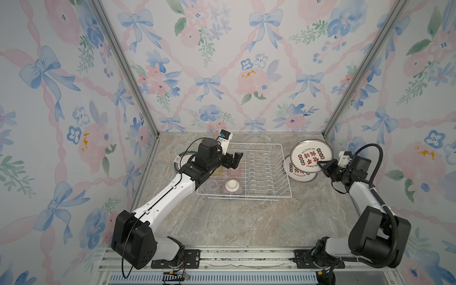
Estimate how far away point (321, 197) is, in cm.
94.0
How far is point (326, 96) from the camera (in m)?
1.050
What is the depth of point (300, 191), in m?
0.967
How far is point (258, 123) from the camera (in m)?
1.209
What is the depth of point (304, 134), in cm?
124.0
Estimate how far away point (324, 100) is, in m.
1.063
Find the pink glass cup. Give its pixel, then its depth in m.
(236, 172), 0.939 m
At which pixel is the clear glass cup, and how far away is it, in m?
(212, 184), 0.861 m
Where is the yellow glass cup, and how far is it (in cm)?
(218, 172), 97.8 cm
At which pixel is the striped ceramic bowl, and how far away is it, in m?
(232, 185), 0.893 m
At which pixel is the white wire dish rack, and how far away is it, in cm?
(261, 173), 102.5 cm
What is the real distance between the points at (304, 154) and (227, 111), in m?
0.537
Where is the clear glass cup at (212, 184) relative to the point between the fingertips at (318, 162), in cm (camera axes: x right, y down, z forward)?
-52.8, 10.6, -2.0
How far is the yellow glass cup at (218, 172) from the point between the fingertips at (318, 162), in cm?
51.6
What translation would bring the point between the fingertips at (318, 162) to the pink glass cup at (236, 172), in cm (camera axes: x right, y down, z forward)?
-40.5, 5.7, 5.8
